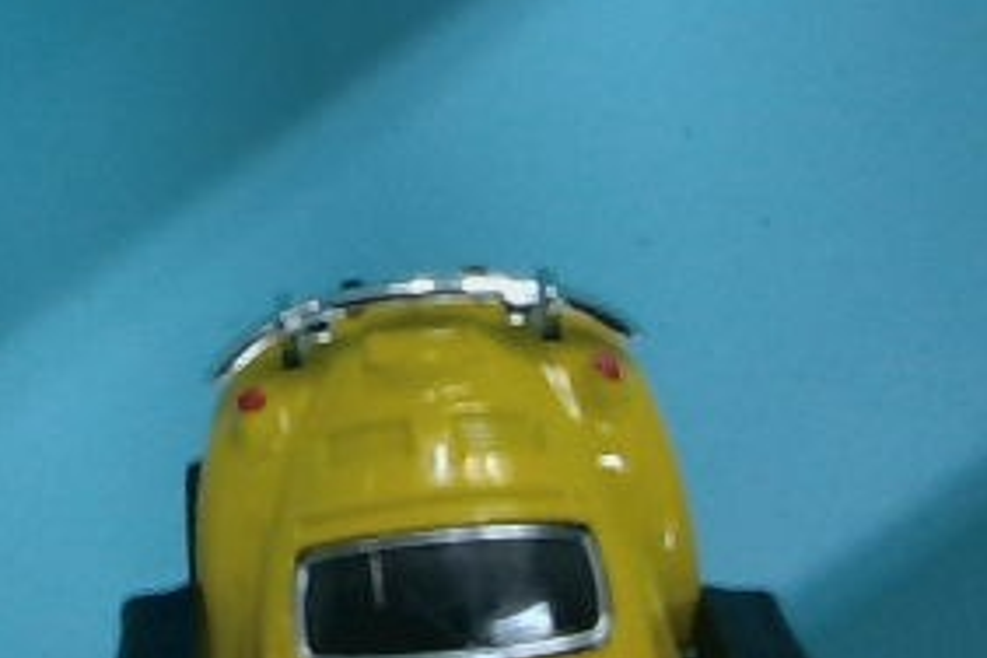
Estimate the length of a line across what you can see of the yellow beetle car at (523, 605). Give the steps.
Real size ≈ 4.4 cm
Endpoints: (209, 617), (696, 599)
Size in pixels = √((696 − 209)² + (617 − 599)²) = 487 px
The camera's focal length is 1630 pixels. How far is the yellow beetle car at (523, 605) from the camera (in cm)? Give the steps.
Distance from the camera = focal length × real size ÷ size in pixels = 1630 × 4.4 ÷ 487 = 14.7 cm
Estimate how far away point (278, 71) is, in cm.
23.5
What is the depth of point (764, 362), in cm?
23.5
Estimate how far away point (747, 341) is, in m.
0.23
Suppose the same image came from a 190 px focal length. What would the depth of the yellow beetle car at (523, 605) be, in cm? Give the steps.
Distance from the camera = focal length × real size ÷ size in pixels = 190 × 4.4 ÷ 487 = 1.7 cm
